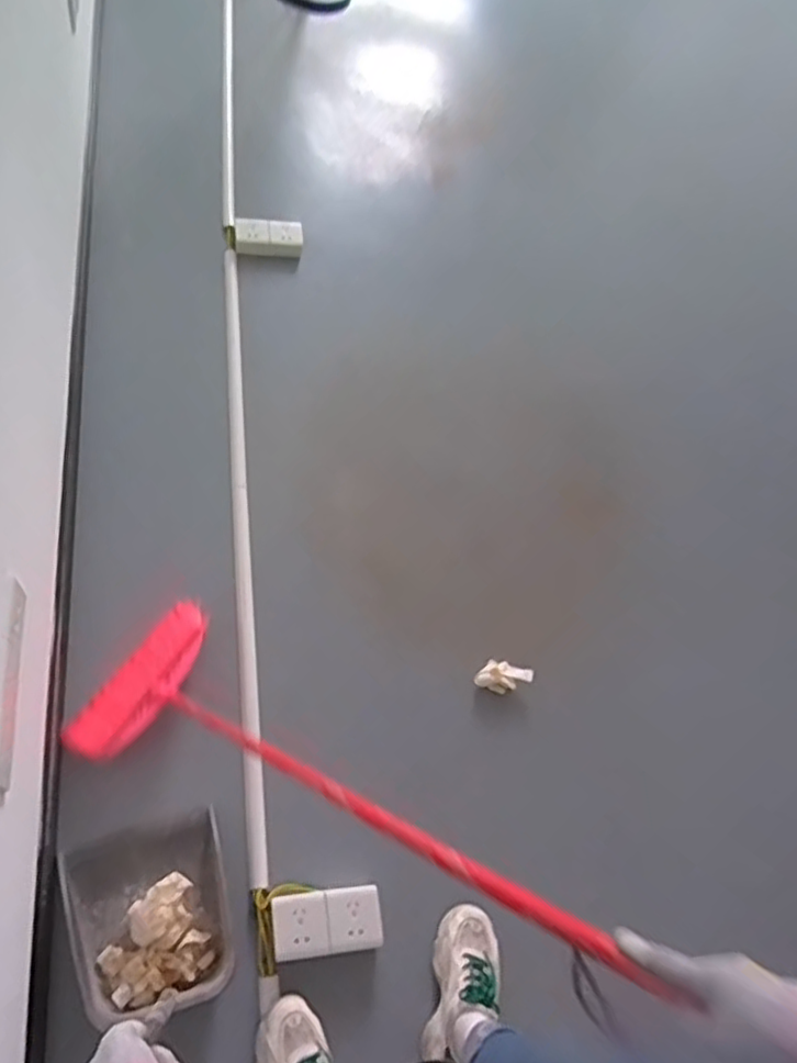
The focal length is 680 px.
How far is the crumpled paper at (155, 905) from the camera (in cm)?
107.5
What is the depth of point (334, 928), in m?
1.09
